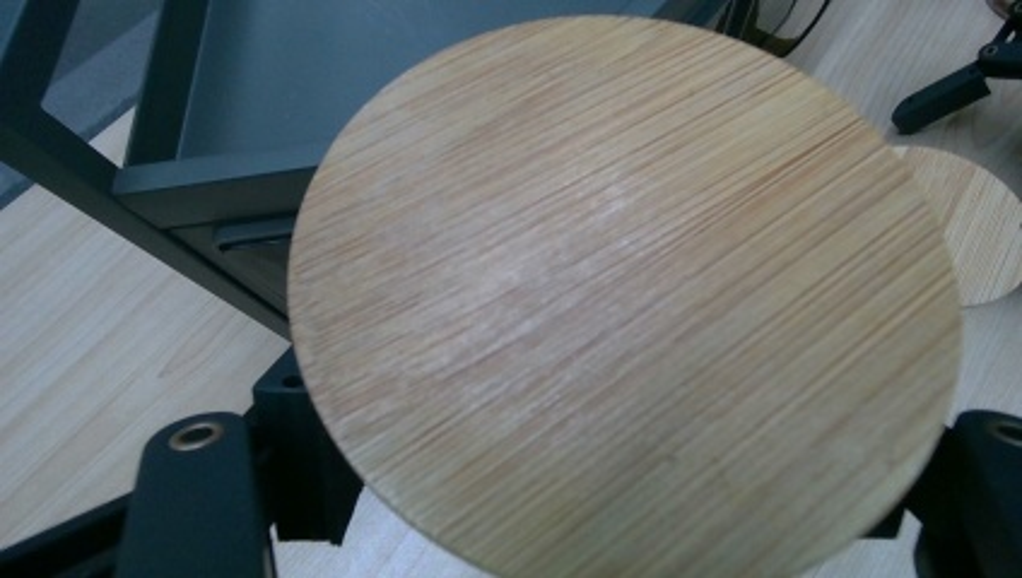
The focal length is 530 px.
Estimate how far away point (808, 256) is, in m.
0.059
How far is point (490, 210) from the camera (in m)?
0.063
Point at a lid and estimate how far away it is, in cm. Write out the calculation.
Location: (627, 290)
Edges: (290, 297), (958, 297)
Span in the image = 958 - 290 = 668 px
True span ≈ 7.4 cm
Depth = focal length · true span / span in the image = 530 · 7.4 / 668 = 5.9 cm
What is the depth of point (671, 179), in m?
0.064
